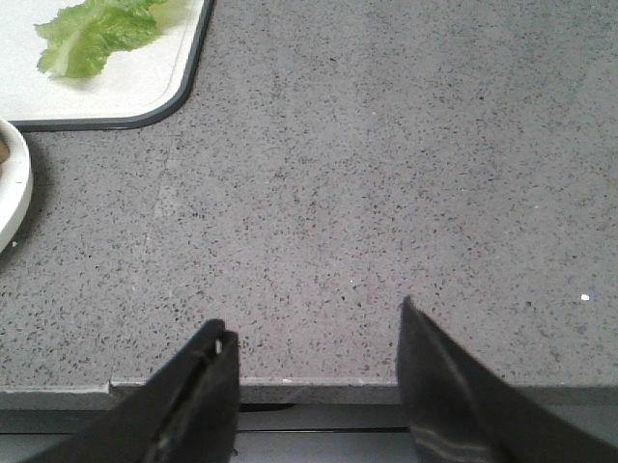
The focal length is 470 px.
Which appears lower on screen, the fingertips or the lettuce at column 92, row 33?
the fingertips

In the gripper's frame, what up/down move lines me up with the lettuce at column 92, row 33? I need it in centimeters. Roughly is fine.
up 8 centimeters

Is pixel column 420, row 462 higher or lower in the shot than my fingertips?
lower

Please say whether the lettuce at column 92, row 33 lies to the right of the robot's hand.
no

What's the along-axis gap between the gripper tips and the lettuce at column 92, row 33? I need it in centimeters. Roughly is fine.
35 centimeters

